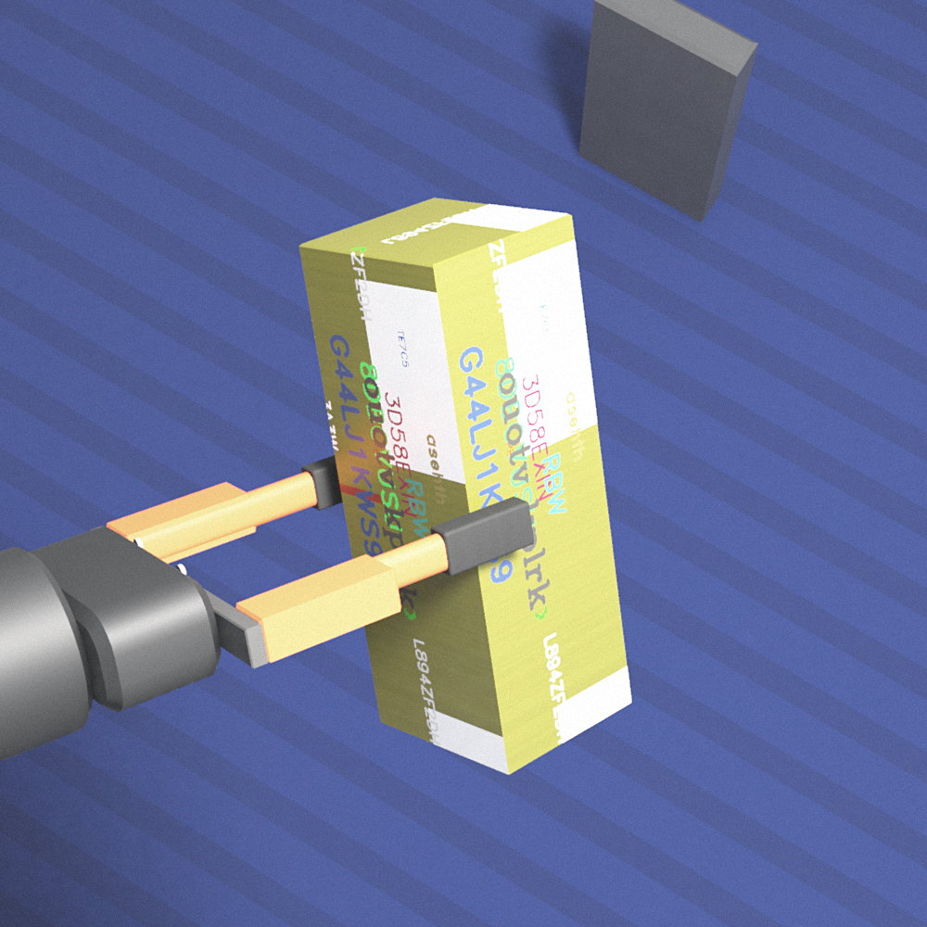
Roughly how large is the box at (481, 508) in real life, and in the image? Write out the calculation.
Real span ≈ 20.8 cm
Endpoints: (430, 199), (524, 765)
Apparent span = √((524 - 430)² + (765 - 199)²) = 574 px
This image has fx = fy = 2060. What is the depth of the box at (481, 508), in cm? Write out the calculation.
Depth = focal length · real span / apparent span = 2060 · 20.8 / 574 = 74.6 cm
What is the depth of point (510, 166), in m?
1.810
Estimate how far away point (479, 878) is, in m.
1.619
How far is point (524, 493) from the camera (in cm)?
72.1
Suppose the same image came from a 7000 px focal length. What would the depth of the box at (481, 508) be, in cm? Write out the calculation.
Depth = focal length · real span / apparent span = 7000 · 20.8 / 574 = 253.7 cm
